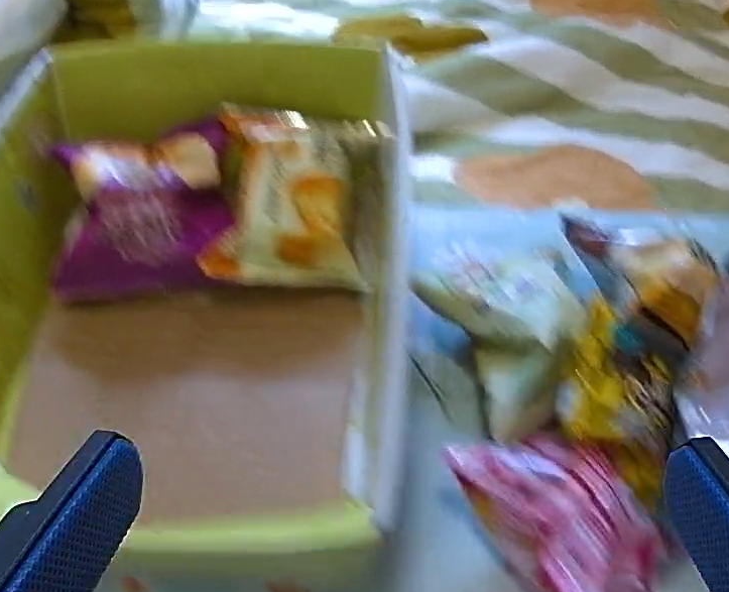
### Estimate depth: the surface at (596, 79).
Around 819 millimetres.

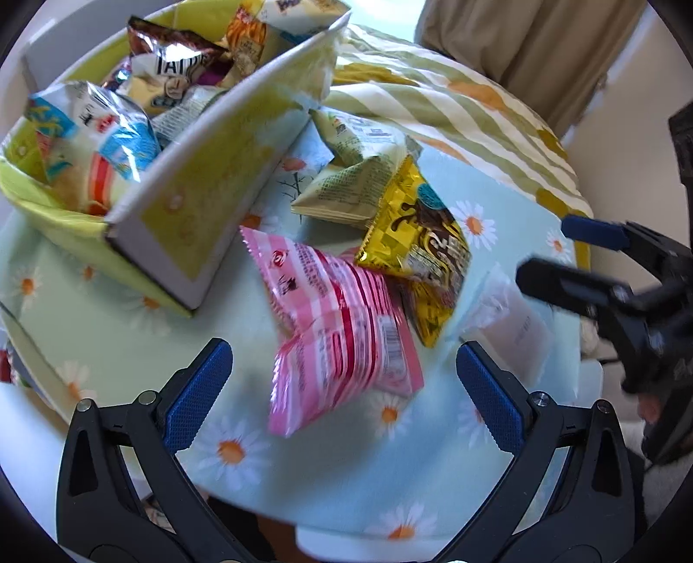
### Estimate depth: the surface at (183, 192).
Around 101 millimetres.

